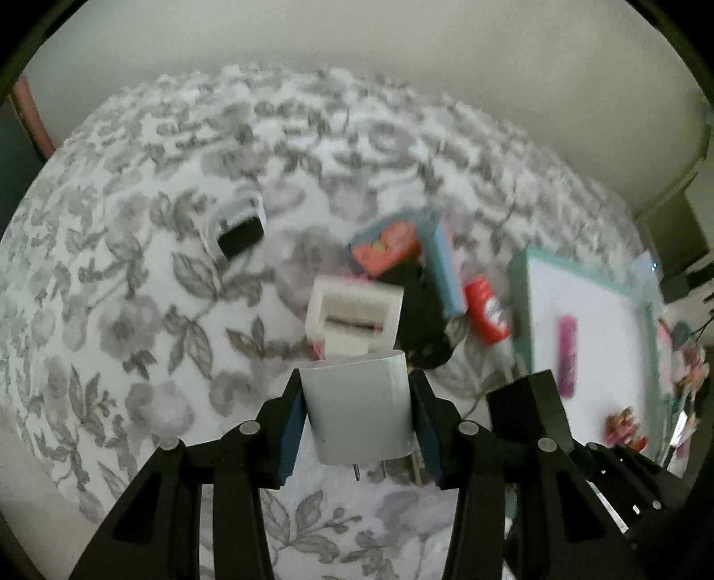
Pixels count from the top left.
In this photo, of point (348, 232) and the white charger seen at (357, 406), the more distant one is point (348, 232).
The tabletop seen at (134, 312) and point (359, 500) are 226 mm apart.
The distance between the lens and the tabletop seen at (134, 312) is 172 mm.
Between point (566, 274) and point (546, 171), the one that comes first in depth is point (566, 274).
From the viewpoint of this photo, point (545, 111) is 307 mm away.
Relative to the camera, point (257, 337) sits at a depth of 182 mm.
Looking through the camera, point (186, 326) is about 176 mm away.
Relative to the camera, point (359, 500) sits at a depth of 153 mm.
